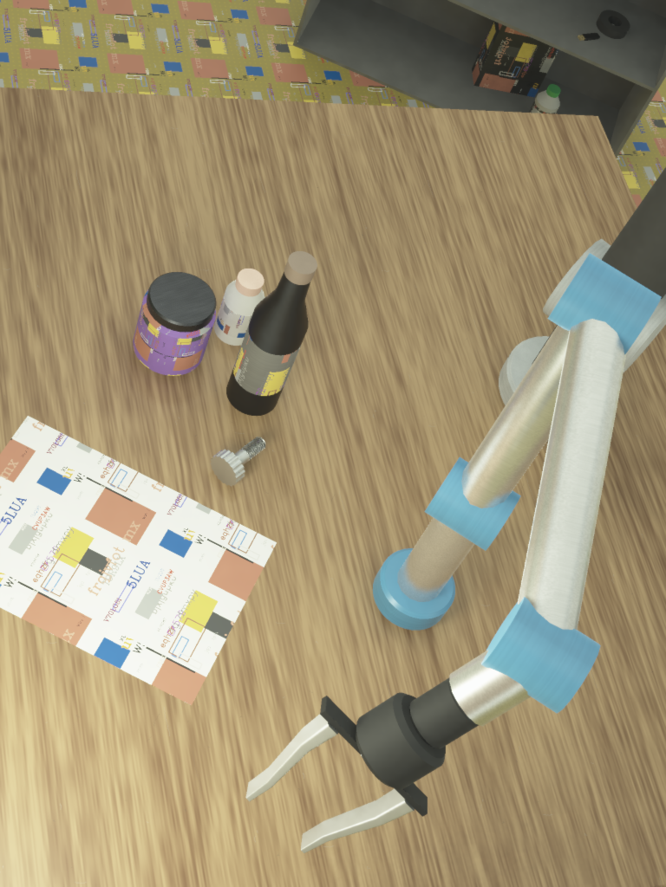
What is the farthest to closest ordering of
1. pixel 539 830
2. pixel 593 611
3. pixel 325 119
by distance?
pixel 325 119, pixel 593 611, pixel 539 830

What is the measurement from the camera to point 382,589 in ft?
4.710

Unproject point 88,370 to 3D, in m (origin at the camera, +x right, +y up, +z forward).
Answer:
(-0.270, 0.081, 1.525)

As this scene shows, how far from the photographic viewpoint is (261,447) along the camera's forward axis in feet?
4.933

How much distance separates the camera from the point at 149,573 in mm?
1408

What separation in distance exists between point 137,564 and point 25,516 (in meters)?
0.123

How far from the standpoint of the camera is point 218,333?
5.236 feet

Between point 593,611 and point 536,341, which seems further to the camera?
point 536,341

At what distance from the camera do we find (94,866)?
4.048ft

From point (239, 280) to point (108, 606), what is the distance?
0.395 metres

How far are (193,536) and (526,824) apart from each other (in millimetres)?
444

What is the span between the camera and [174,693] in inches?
52.92

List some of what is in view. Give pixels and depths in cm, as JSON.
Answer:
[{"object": "bolt", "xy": [234, 462], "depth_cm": 146.6}]

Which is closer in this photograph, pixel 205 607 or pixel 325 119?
pixel 205 607

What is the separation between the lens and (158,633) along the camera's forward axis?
4.508ft

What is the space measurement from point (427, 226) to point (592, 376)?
731 millimetres

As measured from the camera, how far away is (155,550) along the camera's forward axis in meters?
1.424

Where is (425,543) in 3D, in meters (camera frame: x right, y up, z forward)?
(0.091, -0.099, 1.370)
